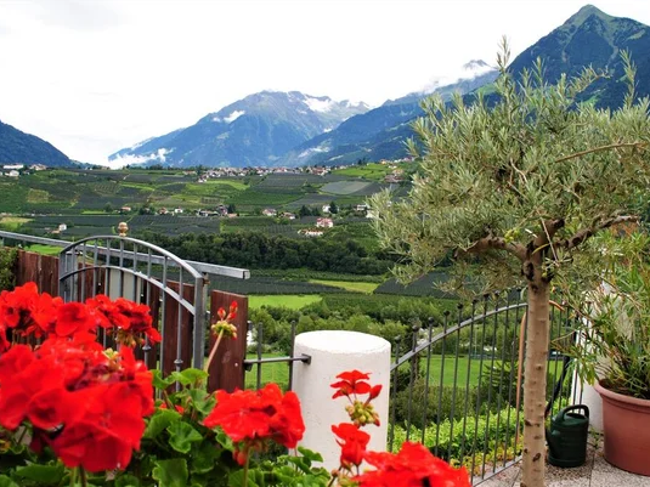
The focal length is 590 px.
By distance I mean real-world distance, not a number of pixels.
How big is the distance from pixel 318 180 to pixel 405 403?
160ft

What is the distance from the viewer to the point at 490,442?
5335 millimetres

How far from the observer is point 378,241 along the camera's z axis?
305cm

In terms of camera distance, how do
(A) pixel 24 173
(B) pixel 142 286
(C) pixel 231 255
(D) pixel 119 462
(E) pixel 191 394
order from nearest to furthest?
(D) pixel 119 462, (E) pixel 191 394, (B) pixel 142 286, (C) pixel 231 255, (A) pixel 24 173

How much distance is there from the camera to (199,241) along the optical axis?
36152 mm

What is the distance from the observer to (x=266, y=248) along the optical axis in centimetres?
4349

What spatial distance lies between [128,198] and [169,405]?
5392 centimetres

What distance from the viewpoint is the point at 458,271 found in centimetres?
316

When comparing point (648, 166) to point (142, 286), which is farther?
point (142, 286)

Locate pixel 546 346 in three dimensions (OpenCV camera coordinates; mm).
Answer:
(1086, 507, 2890)

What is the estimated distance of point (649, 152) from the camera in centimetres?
256

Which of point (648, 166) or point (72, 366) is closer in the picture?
point (72, 366)

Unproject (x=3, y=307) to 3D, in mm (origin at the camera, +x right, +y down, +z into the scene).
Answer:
(-688, 138, 1271)

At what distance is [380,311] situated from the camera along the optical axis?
37.9 meters

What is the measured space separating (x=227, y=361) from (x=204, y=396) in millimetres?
1239

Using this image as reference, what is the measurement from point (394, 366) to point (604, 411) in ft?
5.98

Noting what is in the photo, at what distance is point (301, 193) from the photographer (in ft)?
207

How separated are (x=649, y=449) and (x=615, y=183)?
6.69ft

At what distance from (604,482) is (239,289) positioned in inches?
1575

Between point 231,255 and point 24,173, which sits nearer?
point 231,255

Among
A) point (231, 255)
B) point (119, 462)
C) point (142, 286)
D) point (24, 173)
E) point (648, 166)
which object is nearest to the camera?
point (119, 462)

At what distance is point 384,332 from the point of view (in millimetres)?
30873

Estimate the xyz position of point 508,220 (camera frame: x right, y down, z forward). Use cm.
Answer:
(83, -10, 265)
